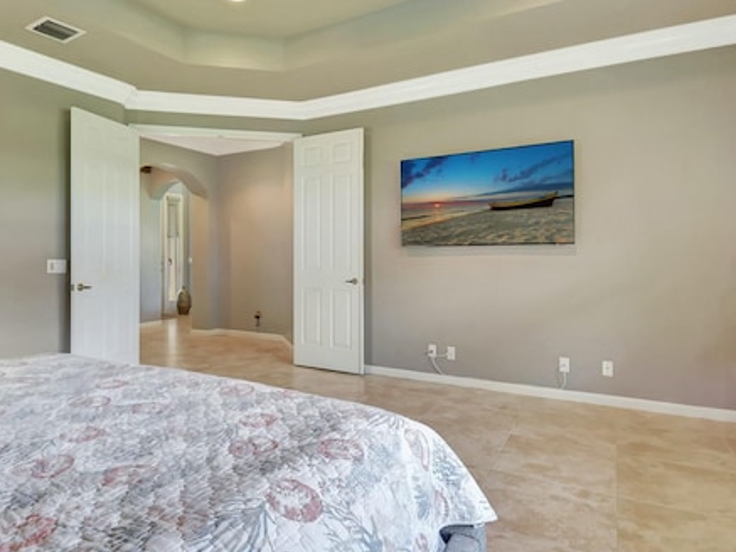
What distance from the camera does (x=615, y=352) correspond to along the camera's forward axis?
12.1 ft

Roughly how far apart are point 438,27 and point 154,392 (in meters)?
2.92

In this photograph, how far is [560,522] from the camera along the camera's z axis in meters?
2.17

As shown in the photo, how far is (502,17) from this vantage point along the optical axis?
3118mm

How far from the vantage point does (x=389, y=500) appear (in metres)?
1.10

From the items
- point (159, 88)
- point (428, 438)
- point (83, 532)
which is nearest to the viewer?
point (83, 532)

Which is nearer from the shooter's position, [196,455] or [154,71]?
[196,455]

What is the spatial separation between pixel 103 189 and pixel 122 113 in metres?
0.82

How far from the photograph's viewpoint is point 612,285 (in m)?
3.68

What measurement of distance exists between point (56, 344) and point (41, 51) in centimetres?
218

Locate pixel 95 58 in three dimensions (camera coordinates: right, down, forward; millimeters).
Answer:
(-2067, -1651, 3482)

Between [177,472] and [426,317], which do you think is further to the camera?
[426,317]

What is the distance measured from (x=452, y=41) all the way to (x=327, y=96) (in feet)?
4.78

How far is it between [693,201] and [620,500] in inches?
84.0

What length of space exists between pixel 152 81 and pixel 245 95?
0.81 m

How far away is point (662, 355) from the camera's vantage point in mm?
3580

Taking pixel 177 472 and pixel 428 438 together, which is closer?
pixel 177 472

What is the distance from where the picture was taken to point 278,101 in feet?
15.2

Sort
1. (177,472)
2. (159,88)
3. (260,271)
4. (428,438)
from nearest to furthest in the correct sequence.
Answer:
(177,472) < (428,438) < (159,88) < (260,271)

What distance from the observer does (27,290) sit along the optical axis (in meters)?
3.44

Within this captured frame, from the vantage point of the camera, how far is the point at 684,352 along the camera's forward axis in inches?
139

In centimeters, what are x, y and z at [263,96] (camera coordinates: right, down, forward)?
(-99, -169, 449)

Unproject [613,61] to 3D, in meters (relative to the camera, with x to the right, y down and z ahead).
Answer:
(1.73, -1.53, 3.59)
